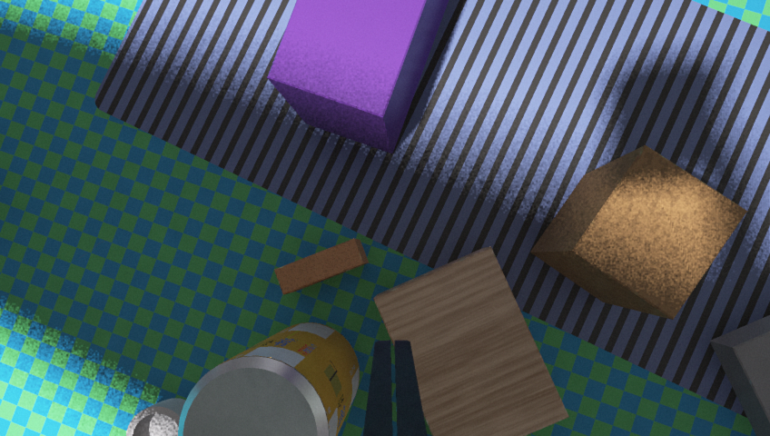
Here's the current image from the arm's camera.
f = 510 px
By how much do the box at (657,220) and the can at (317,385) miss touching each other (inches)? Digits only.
5.1
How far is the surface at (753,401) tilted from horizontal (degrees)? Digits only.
90
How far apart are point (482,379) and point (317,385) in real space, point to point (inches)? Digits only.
4.4
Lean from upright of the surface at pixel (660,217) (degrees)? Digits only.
90
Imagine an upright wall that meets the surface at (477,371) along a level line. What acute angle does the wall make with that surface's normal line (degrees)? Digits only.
0
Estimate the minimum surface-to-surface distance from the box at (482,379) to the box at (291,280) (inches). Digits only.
0.8
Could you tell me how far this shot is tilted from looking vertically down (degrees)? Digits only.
6
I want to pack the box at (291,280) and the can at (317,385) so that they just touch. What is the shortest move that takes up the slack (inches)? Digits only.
0.8
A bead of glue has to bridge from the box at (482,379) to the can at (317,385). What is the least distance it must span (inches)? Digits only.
1.1
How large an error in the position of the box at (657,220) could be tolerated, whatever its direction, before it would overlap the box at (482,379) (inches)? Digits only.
1.0
